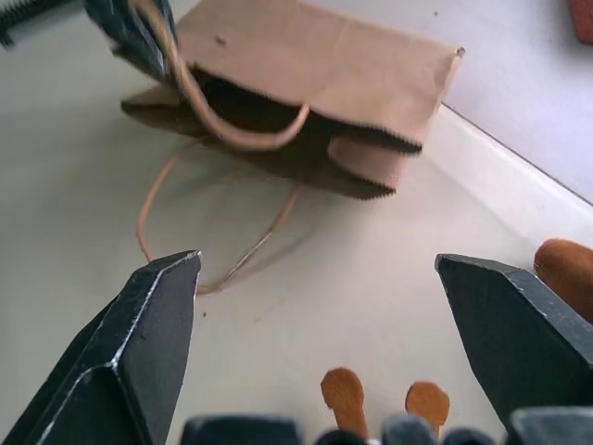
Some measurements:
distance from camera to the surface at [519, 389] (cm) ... 6.9
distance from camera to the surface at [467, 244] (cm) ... 20.7
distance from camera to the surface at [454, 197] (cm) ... 22.5
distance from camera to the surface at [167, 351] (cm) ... 7.3
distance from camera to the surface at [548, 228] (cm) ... 20.9
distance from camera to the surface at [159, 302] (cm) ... 7.2
